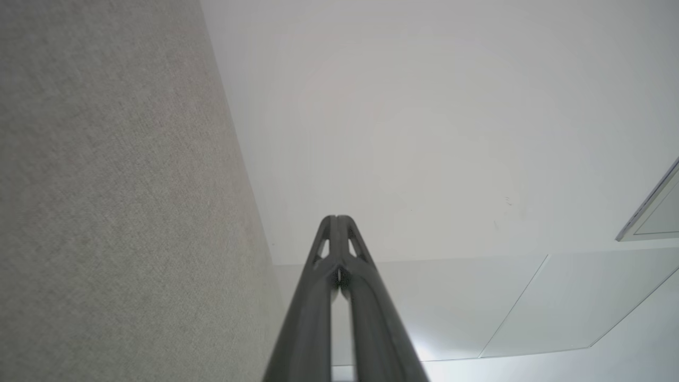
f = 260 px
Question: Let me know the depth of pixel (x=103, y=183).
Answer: Around 15 cm.

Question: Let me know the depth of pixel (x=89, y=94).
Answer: Around 14 cm.

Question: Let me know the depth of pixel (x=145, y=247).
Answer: Around 18 cm.

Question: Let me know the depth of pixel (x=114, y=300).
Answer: Around 16 cm.

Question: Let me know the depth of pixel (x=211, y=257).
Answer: Around 27 cm.

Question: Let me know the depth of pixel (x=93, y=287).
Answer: Around 14 cm.

